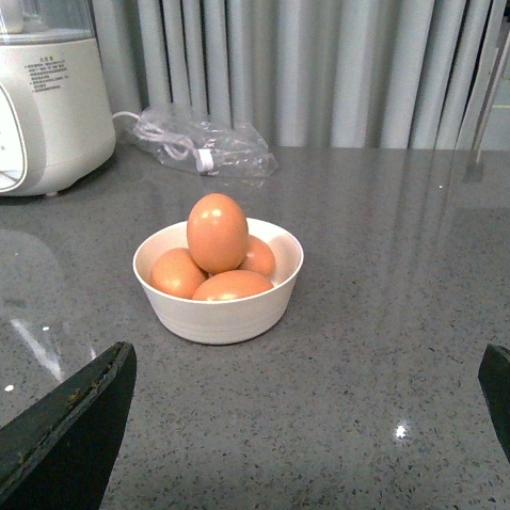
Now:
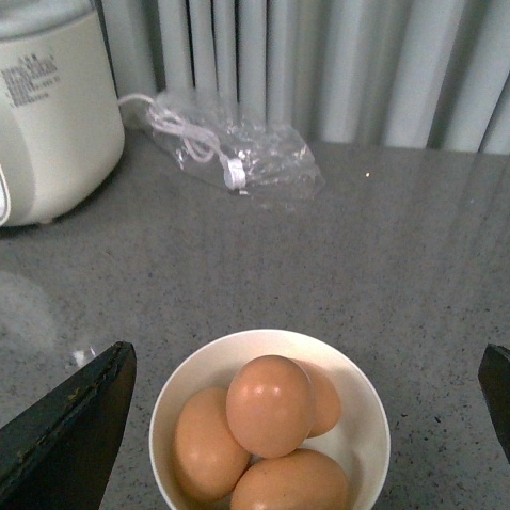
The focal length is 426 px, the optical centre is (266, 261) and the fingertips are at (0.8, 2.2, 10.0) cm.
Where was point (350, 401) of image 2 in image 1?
[282, 257]
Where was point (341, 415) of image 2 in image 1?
[276, 269]
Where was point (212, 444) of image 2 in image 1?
[178, 271]
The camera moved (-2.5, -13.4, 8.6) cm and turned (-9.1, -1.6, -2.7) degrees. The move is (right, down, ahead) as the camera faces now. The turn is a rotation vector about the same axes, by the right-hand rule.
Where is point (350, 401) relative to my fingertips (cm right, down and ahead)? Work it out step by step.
Match in image 1: (282, 257)
Lens distortion: small
With the camera's turn undone = (282, 257) rotated by (9.1, 1.6, 2.7) degrees = (296, 190)
Shift in y = 190 − 401 = -211 px
Pixels from centre = 190 − 261 = -71 px
Depth = (focal length × move down − pixels from centre × move ahead) ÷ shift = (426 × (-13.4) − (-71) × 8.6) ÷ (-211) = (-5708.4 − (-610.6)) ÷ (-211) = -5097.8 ÷ (-211) = 24.2 cm
Right of the camera = (x − centre x) × depth ÷ focal length = (350 − 266) × 24.2 ÷ 426 = 4.8 cm
Down from the camera = (y − centre y) × depth ÷ focal length = (401 − 261) × 24.2 ÷ 426 = 8.0 cm
From the fingertips = (right, down, depth) − fingertips = (4.8, 8.0, 24.2) − (0.8, 2.2, 10.0) = (4.0, 5.8, 14.2) cm
If I closed now, would that point be between the fingertips? no
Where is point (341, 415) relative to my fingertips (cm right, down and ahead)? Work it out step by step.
Match in image 1: (276, 269)
Lens distortion: small
With the camera's turn undone = (276, 269) rotated by (9.1, 1.6, 2.7) degrees = (289, 202)
Shift in y = 202 − 415 = -213 px
Pixels from centre = 202 − 261 = -59 px
Depth = (focal length × move down − pixels from centre × move ahead) ÷ shift = (426 × (-13.4) − (-59) × 8.6) ÷ (-213) = (-5708.4 − (-507.4)) ÷ (-213) = -5201 ÷ (-213) = 24.4 cm
Right of the camera = (x − centre x) × depth ÷ focal length = (341 − 266) × 24.4 ÷ 426 = 4.3 cm
Down from the camera = (y − centre y) × depth ÷ focal length = (415 − 261) × 24.4 ÷ 426 = 8.8 cm
From the fingertips = (right, down, depth) − fingertips = (4.3, 8.8, 24.4) − (0.8, 2.2, 10.0) = (3.5, 6.6, 14.4) cm
If I closed now, would that point be between the fingertips? no
